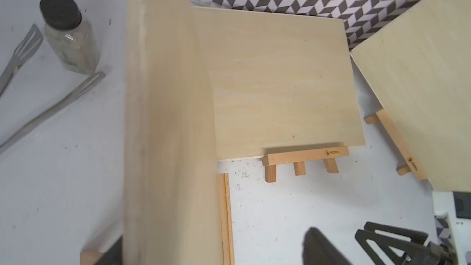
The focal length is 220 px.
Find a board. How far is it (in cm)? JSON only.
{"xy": [276, 58], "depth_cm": 49.0}
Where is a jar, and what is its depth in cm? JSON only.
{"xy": [68, 29], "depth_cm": 31.2}
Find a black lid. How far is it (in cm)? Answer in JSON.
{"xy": [59, 9], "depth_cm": 30.3}
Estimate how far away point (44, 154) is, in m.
0.36
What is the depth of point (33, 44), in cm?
39.7
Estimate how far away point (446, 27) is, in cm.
43.3
